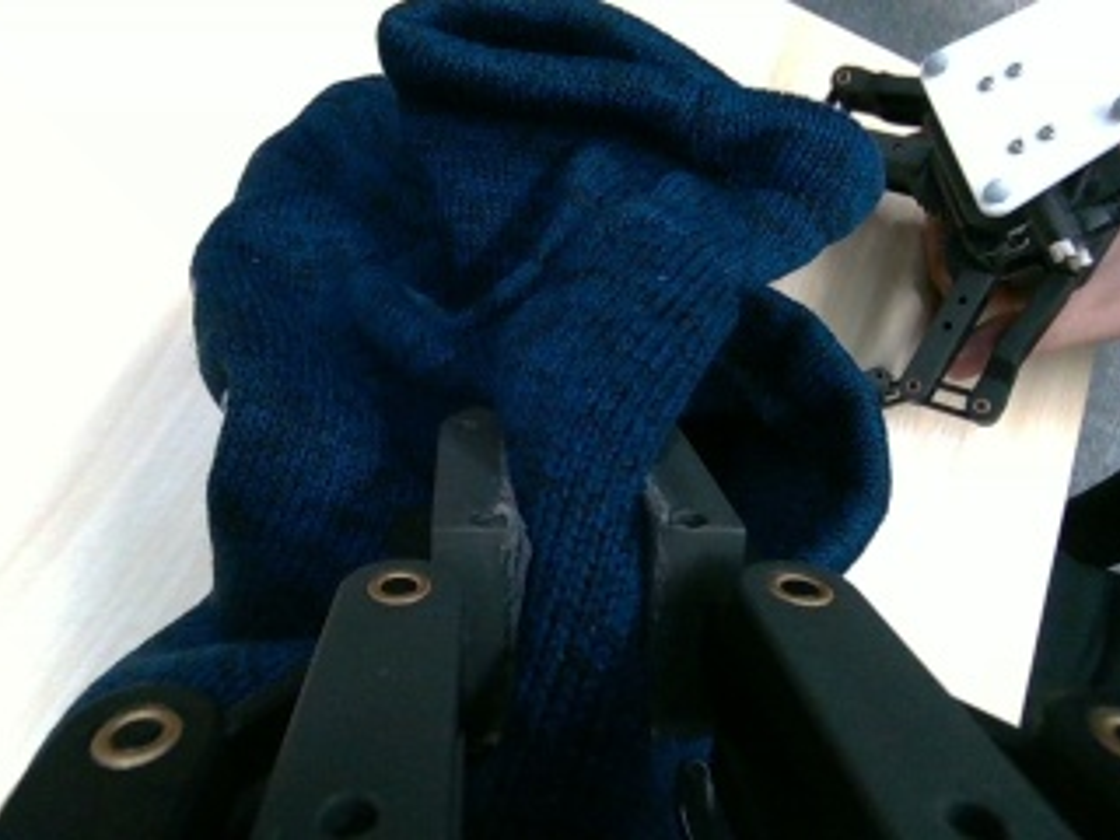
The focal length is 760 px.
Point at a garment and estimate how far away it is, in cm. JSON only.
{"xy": [533, 229], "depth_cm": 12.5}
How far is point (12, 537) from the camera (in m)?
0.258
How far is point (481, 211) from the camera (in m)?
0.128
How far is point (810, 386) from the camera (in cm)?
11.9
